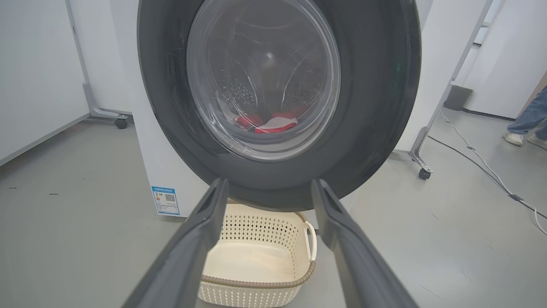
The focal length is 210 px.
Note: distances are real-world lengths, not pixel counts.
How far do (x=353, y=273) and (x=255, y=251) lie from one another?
592 mm

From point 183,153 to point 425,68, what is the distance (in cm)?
110.3

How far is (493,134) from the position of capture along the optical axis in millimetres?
2122

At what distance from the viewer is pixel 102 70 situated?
3.260ft

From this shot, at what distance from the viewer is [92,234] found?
0.580m

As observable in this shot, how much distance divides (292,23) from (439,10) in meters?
0.851

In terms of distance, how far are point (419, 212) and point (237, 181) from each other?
0.828 metres

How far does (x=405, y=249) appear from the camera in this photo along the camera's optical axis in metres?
0.693

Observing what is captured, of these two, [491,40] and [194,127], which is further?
[491,40]

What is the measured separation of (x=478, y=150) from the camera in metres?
1.617

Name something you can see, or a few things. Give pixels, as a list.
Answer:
- floor cable [486,165]

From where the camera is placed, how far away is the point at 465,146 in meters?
1.679

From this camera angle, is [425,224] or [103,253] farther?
[425,224]

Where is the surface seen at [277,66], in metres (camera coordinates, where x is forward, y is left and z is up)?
(0.462, -0.006, 0.219)

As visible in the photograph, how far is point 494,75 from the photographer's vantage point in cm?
252.0

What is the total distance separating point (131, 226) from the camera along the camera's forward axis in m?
0.621

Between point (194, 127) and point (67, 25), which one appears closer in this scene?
point (194, 127)

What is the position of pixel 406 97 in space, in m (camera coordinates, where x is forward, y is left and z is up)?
(0.247, -0.158, 0.081)
